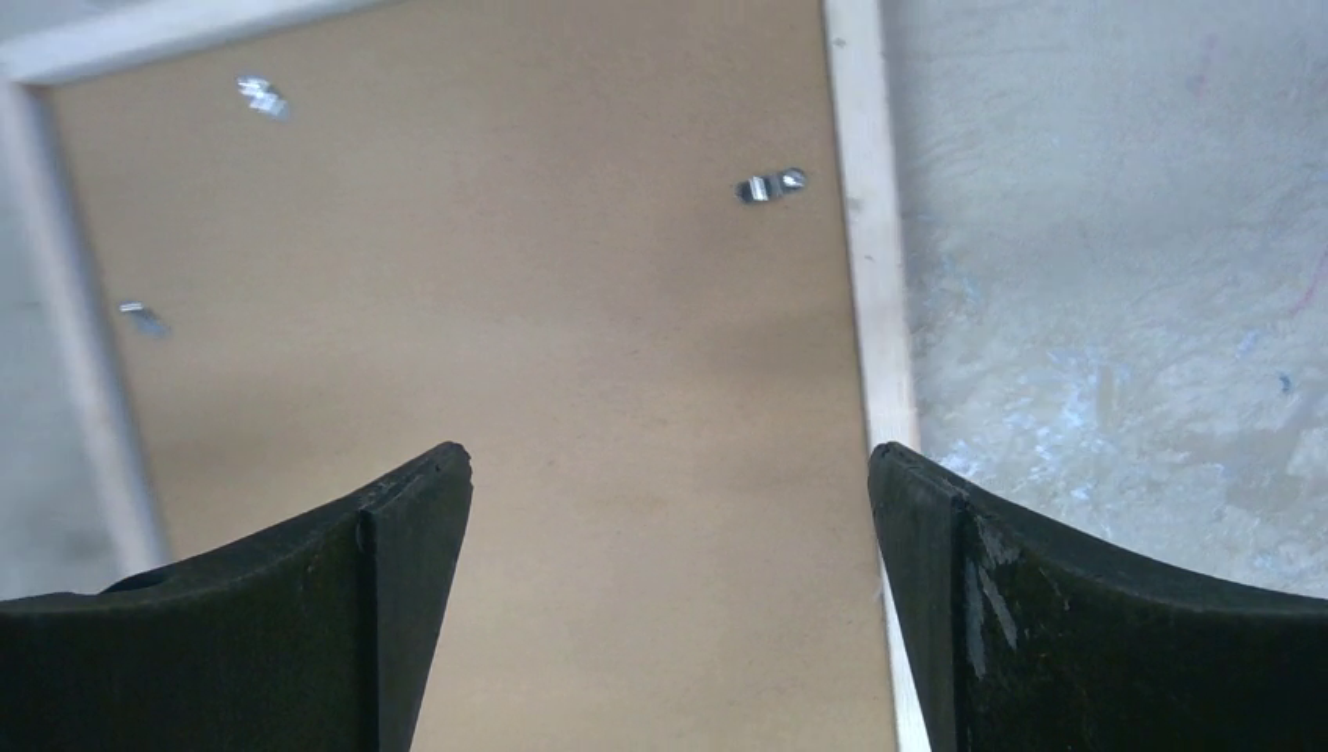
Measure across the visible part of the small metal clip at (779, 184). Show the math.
True span ~ 2.3 cm
Opposite edges: (738, 194), (805, 178)
Span in the image = sqrt((805 - 738)**2 + (194 - 178)**2) = 69 px
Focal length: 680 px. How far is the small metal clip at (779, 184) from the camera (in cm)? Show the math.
Depth = focal length * true span / span in the image = 680 * 2.3 / 69 = 22.7 cm
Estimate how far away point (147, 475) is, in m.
0.31
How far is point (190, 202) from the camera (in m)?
0.28
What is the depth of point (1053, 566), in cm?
8.1
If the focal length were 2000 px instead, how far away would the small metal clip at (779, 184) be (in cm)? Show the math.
Depth = focal length * true span / span in the image = 2000 * 2.3 / 69 = 66.7 cm
